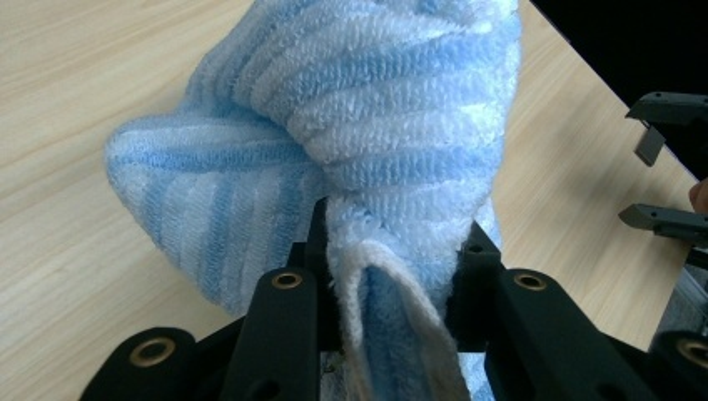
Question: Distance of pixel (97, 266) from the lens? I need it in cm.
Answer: 18.5 centimeters

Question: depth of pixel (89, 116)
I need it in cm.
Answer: 20.6 centimeters

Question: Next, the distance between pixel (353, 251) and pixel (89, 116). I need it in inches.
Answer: 8.2 inches

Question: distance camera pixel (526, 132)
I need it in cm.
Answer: 31.0 centimeters

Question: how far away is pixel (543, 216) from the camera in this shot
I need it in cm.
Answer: 28.7 centimeters

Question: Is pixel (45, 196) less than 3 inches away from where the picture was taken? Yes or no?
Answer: No

